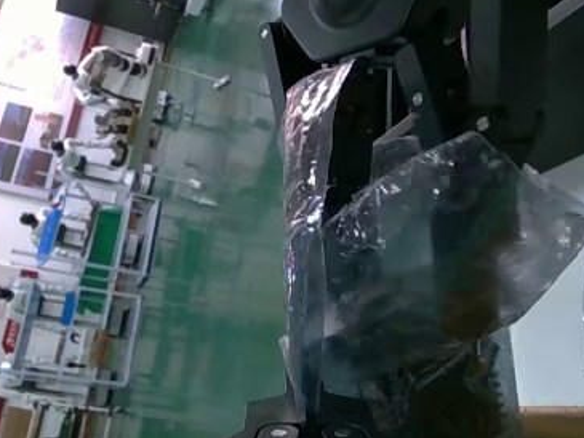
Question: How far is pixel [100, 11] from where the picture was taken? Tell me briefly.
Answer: 25.9 feet.

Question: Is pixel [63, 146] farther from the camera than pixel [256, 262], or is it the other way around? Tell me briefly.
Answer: My answer is pixel [63, 146].

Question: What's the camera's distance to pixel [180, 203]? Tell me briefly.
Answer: Pixel [180, 203] sits about 19.7 feet away.

